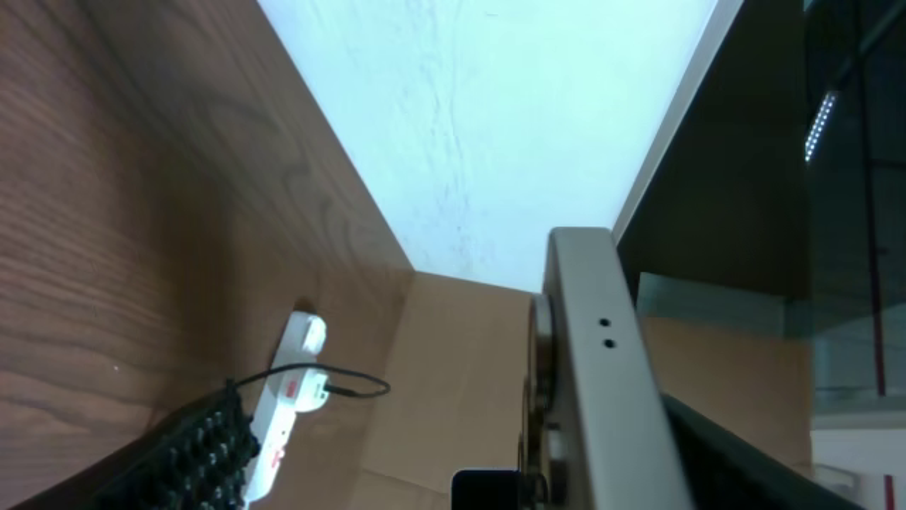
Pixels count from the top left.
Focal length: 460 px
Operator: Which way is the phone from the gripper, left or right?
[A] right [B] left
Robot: A
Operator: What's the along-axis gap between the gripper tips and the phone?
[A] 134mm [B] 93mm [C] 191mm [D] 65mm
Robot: D
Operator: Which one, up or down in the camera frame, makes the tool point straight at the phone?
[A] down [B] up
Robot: A
